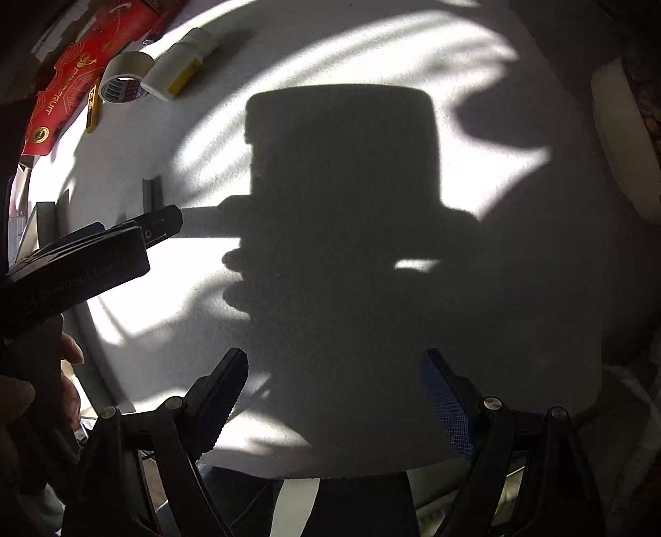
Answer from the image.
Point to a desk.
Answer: (351,247)
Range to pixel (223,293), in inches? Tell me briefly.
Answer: About 6.5 inches from the camera.
